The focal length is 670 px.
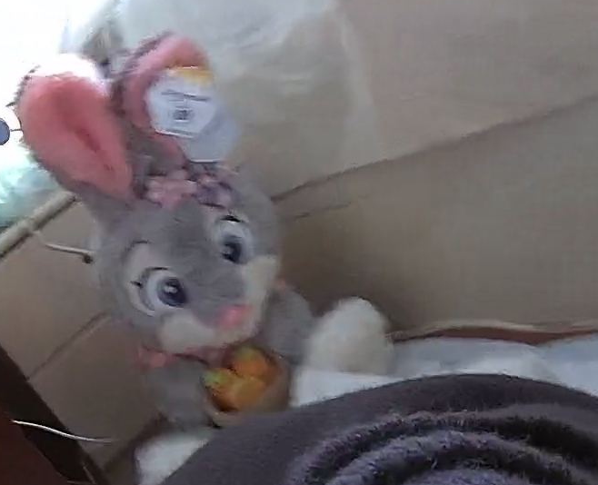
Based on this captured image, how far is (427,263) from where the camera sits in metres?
0.73

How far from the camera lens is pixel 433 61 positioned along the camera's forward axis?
22.94 inches

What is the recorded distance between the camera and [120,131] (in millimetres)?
603

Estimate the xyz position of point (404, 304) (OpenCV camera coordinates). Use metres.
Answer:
(0.122, 0.071, 0.786)

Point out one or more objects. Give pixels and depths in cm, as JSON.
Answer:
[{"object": "grey plush rabbit", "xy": [195, 267], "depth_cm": 66.7}]

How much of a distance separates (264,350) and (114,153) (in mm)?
251

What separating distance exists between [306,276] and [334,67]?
30.9 centimetres

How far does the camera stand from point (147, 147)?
2.042 ft

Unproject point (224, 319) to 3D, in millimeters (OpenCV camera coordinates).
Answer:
(-73, 75, 675)

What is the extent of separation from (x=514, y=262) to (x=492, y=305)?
0.07m

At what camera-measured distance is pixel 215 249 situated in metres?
0.68

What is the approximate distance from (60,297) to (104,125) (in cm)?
34.0

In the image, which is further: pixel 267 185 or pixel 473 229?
pixel 267 185

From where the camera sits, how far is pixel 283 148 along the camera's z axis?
77.4 cm

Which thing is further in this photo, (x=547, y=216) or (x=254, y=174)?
(x=254, y=174)

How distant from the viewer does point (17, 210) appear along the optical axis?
850 mm

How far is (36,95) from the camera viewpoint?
1.856 feet
